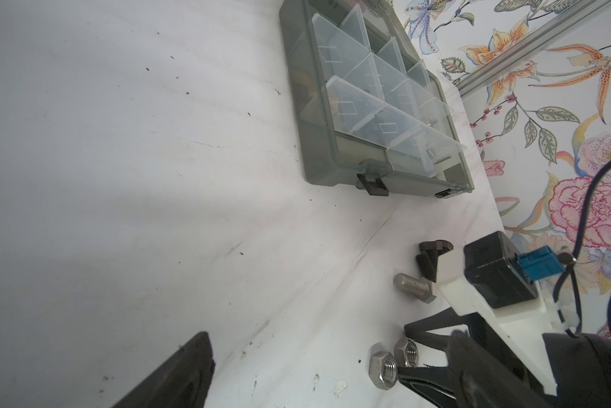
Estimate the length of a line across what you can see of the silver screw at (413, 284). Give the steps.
Physical span ≈ 5.1 cm
Edges: (395, 275), (436, 296)
Span in pixels = √((436 − 395)² + (296 − 275)²) = 46 px
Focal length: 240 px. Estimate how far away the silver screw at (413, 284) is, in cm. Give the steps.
Depth = focal length × physical span / span in pixels = 240 × 5.1 / 46 = 26.6 cm
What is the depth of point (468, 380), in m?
0.08
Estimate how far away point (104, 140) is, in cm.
13.4
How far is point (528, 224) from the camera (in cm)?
62.2
